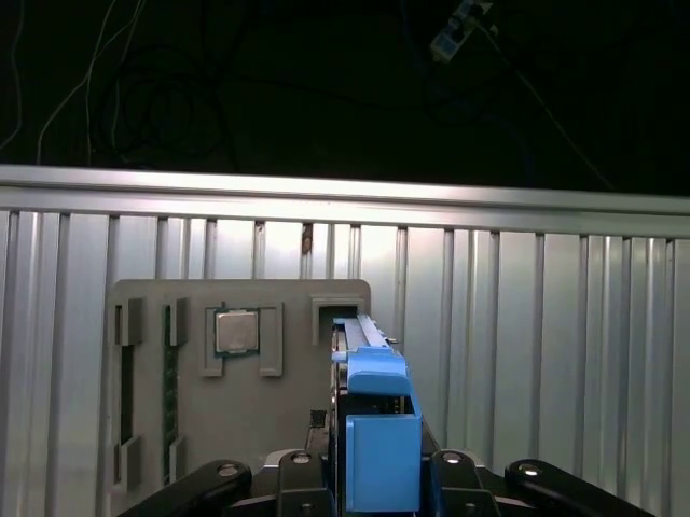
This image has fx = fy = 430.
The depth of the surface at (x=419, y=89) is 1212 millimetres.
The distance from the camera to the surface at (x=302, y=97) exceeds that to the surface at (x=487, y=270) by 829 millimetres.
The range from the camera to the upright disk at (x=377, y=393) is 122 millimetres.
The vector from the upright disk at (x=377, y=393) to the surface at (x=236, y=283) has a length of 244 millimetres.
From where the picture was taken, the surface at (x=236, y=283) is about 345 millimetres away.
The distance between the lens and the surface at (x=291, y=401) is 344 millimetres.
Along the camera's viewing axis, the surface at (x=514, y=489) is 103 millimetres out.
The range from the camera to the surface at (x=38, y=380) is 344 millimetres.
